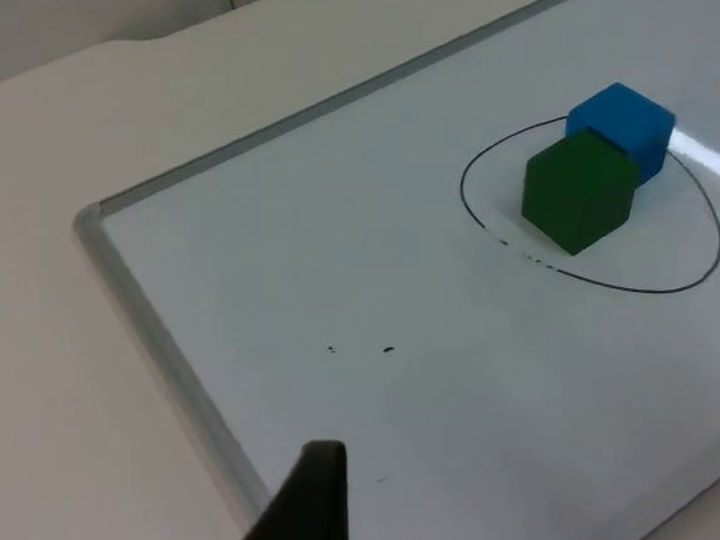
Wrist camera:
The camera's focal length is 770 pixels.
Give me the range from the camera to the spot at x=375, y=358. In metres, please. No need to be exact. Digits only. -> 0.46
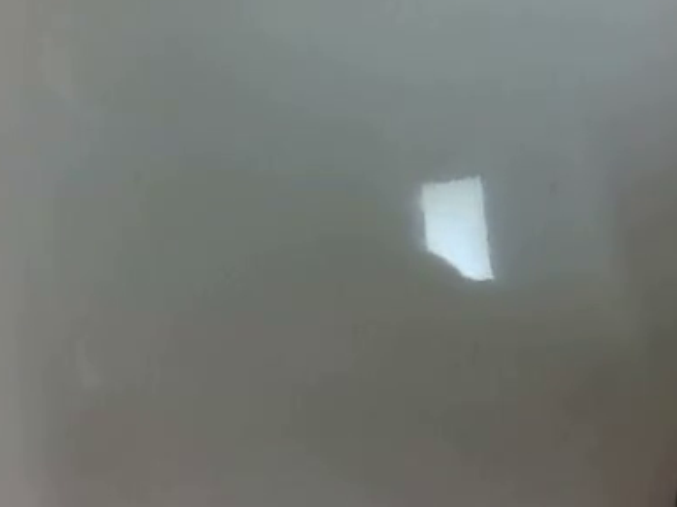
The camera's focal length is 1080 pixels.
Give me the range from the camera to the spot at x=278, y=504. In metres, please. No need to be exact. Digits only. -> 0.12
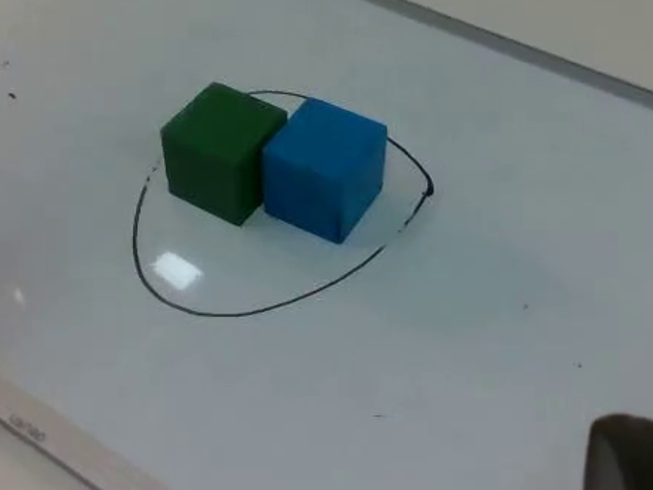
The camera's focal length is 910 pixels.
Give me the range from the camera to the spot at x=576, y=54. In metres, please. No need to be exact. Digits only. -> 0.62
